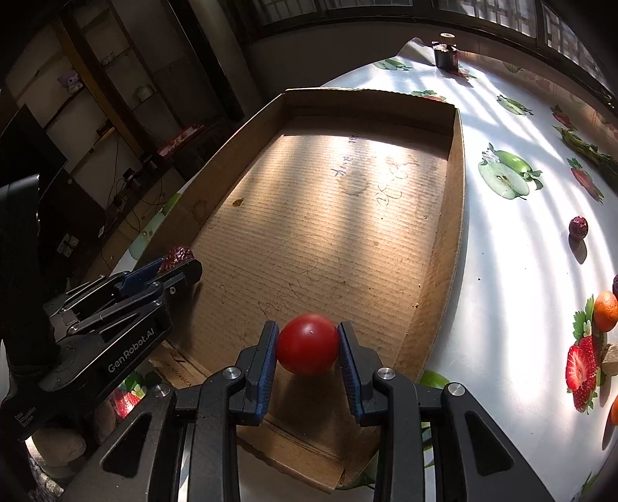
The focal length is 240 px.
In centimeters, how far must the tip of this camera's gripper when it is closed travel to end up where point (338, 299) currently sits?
2.8

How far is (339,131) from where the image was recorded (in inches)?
8.75

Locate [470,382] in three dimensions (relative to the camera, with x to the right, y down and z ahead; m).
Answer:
(0.095, 0.067, 0.100)

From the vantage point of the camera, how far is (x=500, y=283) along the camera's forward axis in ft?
0.393

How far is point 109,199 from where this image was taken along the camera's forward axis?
1.323 metres

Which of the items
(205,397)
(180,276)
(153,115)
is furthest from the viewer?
(153,115)

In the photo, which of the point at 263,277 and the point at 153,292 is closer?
the point at 153,292

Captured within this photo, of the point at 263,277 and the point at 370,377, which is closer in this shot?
the point at 370,377

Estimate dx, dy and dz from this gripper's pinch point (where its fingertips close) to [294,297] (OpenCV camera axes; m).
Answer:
(-0.008, -0.017, 0.022)

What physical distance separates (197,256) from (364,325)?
0.148m

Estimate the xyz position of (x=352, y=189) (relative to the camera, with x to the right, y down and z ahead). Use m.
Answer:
(0.038, -0.062, 0.182)

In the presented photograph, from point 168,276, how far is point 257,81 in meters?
2.028

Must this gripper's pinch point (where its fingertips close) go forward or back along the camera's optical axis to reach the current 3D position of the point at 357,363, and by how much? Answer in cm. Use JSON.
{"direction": "back", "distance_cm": 4.5}

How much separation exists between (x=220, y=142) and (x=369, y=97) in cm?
163.7

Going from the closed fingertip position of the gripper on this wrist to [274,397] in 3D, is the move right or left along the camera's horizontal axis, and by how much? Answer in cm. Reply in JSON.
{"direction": "left", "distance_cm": 2.0}

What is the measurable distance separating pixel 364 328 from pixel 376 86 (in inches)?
14.83

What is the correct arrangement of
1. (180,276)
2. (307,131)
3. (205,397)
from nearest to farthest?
(205,397) < (180,276) < (307,131)

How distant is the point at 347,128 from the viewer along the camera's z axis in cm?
22.2

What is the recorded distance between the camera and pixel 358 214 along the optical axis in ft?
0.557

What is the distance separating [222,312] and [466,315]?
6.42 inches

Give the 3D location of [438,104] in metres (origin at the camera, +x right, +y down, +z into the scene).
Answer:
(0.129, -0.156, 0.161)

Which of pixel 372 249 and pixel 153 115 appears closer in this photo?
pixel 372 249

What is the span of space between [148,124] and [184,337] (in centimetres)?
186.1

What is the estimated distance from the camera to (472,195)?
0.515ft

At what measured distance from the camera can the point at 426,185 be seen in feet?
0.553

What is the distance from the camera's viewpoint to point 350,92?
20.1 cm

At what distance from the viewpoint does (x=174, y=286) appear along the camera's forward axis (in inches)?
5.47
